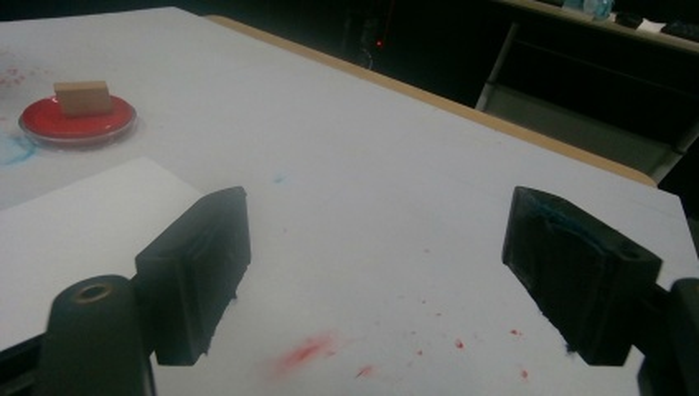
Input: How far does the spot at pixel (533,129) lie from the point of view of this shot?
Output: Around 164.7 cm
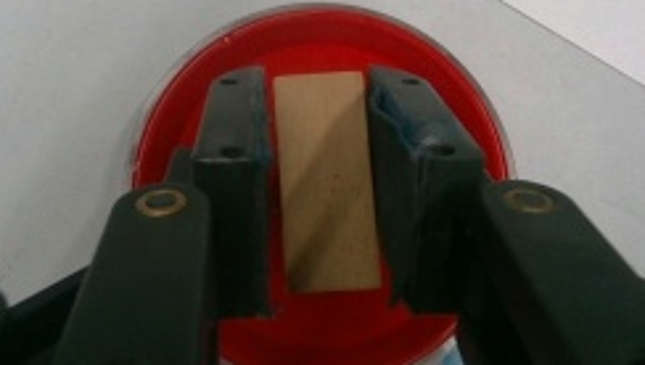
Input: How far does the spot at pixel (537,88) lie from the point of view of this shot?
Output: Around 13.8 cm
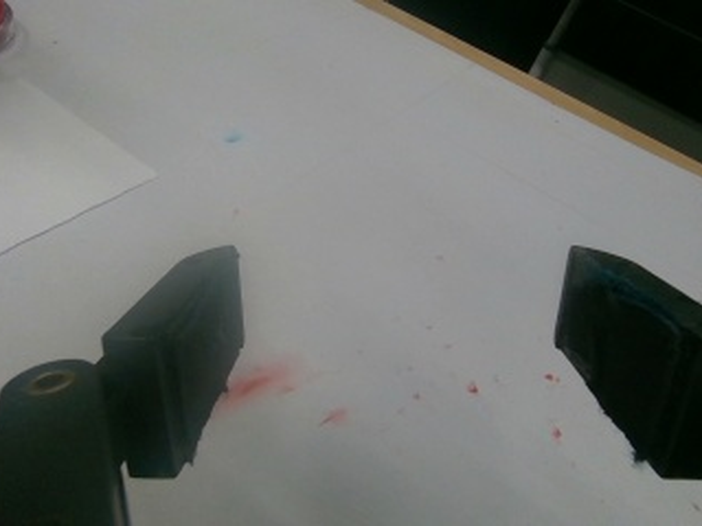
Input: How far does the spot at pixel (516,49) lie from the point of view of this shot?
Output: Around 164.5 cm
